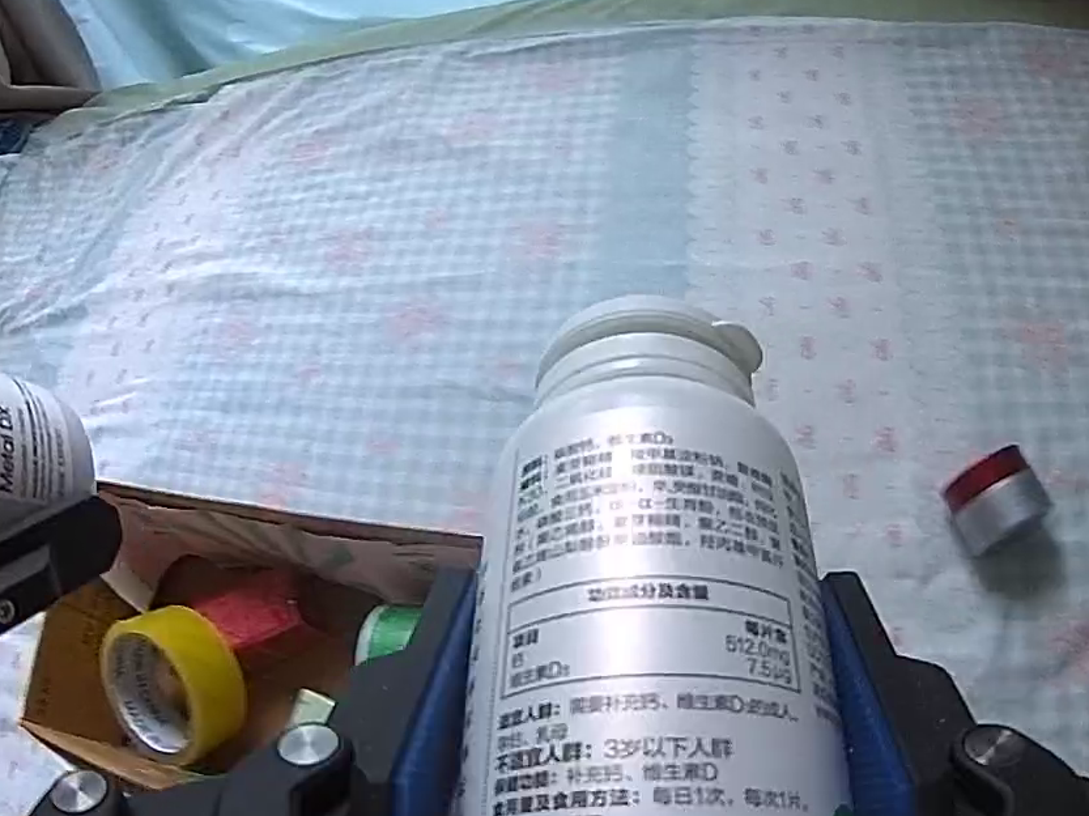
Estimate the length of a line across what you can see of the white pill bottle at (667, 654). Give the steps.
Physical span: about 4.3 cm
Opposite edges: (473, 654), (828, 654)
Span in the image = 828 - 473 = 355 px
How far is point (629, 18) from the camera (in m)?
0.713
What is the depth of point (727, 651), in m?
0.083
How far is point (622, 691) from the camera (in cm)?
8.1
